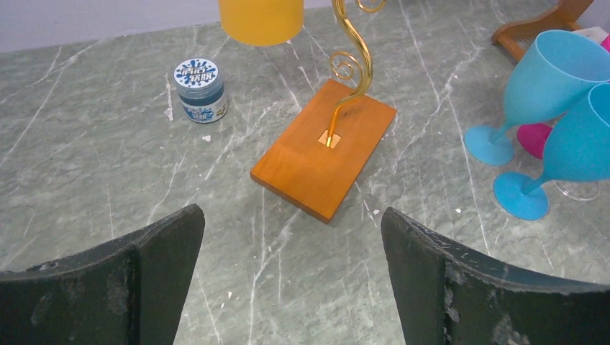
> For someone behind the camera facing the same way, is the small blue-lidded jar at 198,75 on their right-hand side?
No.
> Hauling the light blue plastic goblet at 566,53 over to the small blue-lidded jar at 198,75, which side of the light blue plastic goblet at 566,53 is the trailing side, left or right?
Right.
